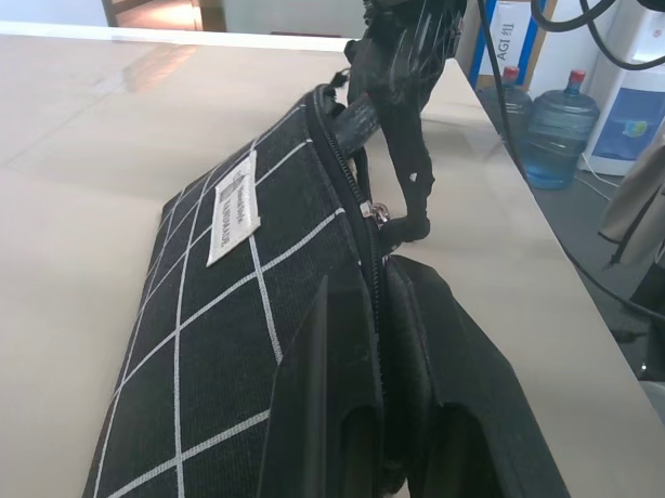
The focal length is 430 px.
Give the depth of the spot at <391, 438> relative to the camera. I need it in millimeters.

about 69 millimeters

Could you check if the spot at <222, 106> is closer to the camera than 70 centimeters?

yes

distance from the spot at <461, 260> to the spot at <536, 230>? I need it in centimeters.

about 6.4 centimeters

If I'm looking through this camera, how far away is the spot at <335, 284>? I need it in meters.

about 0.078 meters

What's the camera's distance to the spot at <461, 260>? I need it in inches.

about 9.8 inches

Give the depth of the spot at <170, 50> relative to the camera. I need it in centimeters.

about 60.4 centimeters

